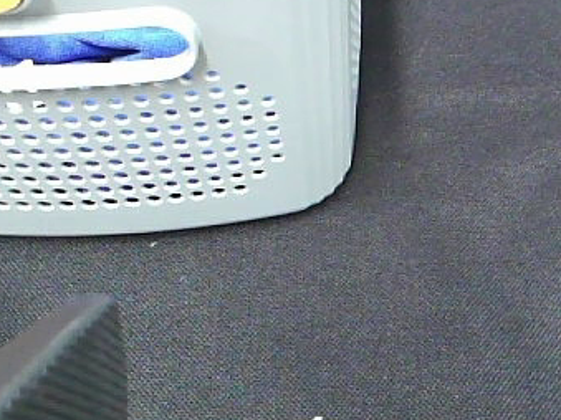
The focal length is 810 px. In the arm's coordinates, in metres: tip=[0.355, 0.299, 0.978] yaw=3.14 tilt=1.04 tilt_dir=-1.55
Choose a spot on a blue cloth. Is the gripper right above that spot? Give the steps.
Blue cloth: pixel (78, 47)
Going straight down, the gripper lands: below the picture
Error right in the picture ≈ -0.127 m
Error up in the picture ≈ 0.188 m
Picture right, in the arm's axes = (cos(yaw), sin(yaw)) = (cos(3.14), sin(3.14)) = (-1.000, 0.002)
Picture up, in the arm's axes = (-sin(yaw), cos(yaw)) = (-0.002, -1.000)
Move = error right · picture right + error up · picture up = -0.127 · (-1.000, 0.002) + 0.188 · (-0.002, -1.000) = (0.127, -0.188) m
Target = tip + move = (0.355, 0.299) + (0.127, -0.188) = (0.482, 0.111) m
Distance to move = √(0.127² + (-0.188)²) = 0.227 m
Lined up (within 0.02 m)? 0.227 ≥ 0.02, so no
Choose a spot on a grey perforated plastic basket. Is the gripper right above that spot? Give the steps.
Grey perforated plastic basket: pixel (194, 131)
Going straight down, the gripper lands: below the picture
Error right in the picture ≈ -0.087 m
Error up in the picture ≈ 0.177 m
Picture right, in the arm's axes = (cos(yaw), sin(yaw)) = (cos(3.14), sin(3.14)) = (-1.000, 0.002)
Picture up, in the arm's axes = (-sin(yaw), cos(yaw)) = (-0.002, -1.000)
Move = error right · picture right + error up · picture up = -0.087 · (-1.000, 0.002) + 0.177 · (-0.002, -1.000) = (0.087, -0.177) m
Target = tip + move = (0.355, 0.299) + (0.087, -0.177) = (0.442, 0.122) m
Distance to move = √(0.087² + (-0.177)²) = 0.197 m
Lined up (within 0.02 m)? 0.197 ≥ 0.02, so no
